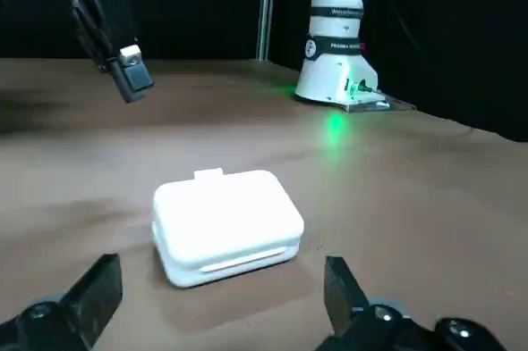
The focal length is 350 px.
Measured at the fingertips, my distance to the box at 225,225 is 3.7 inches.
